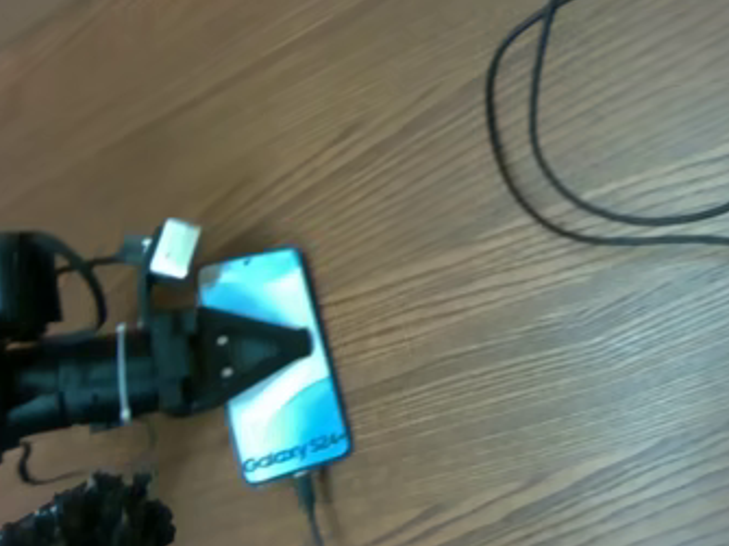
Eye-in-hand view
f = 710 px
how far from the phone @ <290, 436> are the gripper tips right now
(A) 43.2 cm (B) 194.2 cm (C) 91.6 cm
(A)

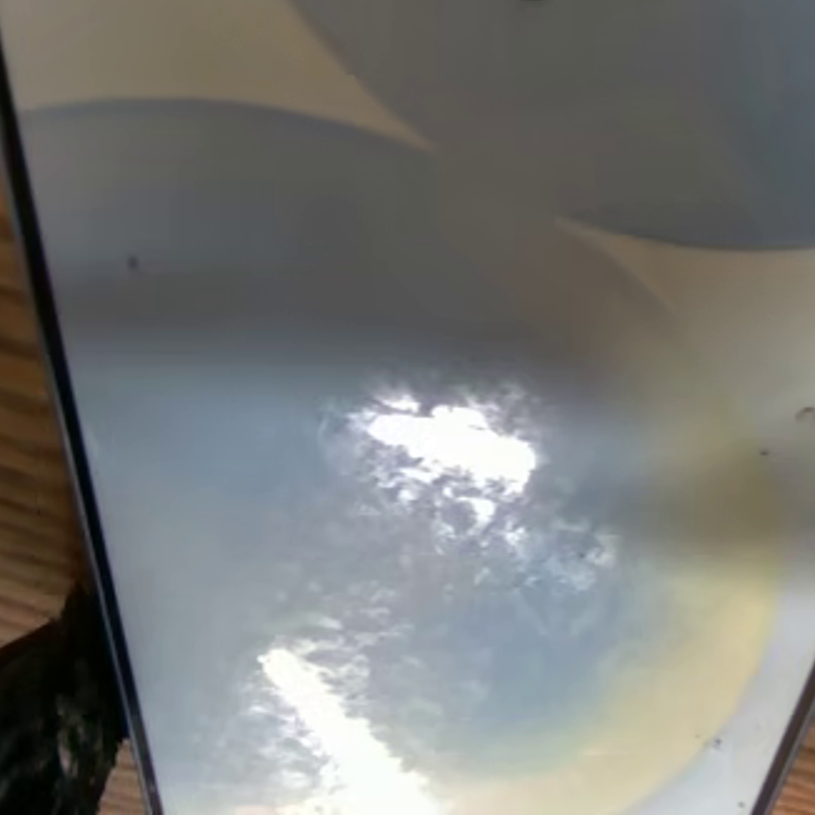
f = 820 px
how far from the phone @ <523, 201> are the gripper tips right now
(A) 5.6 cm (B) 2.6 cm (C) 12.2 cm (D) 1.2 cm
(A)

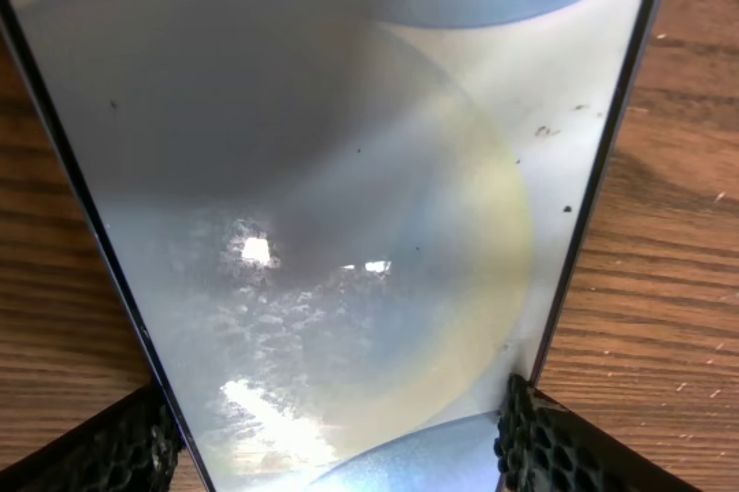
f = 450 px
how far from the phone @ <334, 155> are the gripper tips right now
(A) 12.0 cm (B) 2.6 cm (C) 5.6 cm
(C)

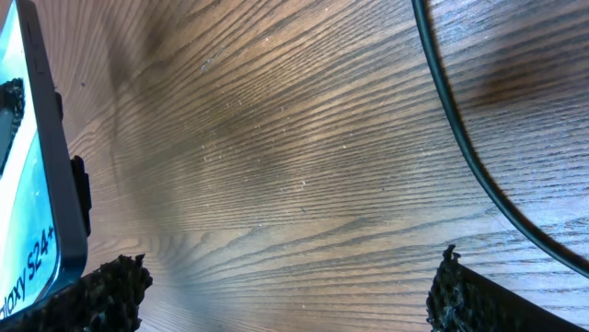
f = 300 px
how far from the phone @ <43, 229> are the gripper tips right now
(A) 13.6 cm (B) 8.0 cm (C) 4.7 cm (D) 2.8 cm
(B)

